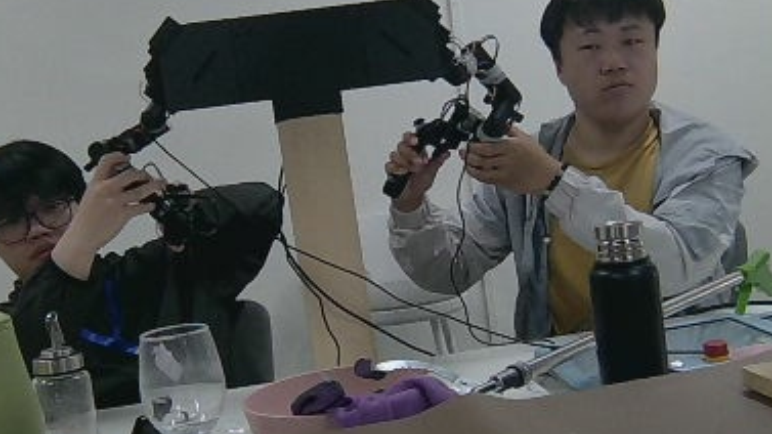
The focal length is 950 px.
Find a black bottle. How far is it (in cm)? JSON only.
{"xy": [627, 330], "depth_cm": 95.7}
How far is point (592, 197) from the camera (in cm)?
144.2
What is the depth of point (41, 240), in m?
1.632
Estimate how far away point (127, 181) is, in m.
1.427
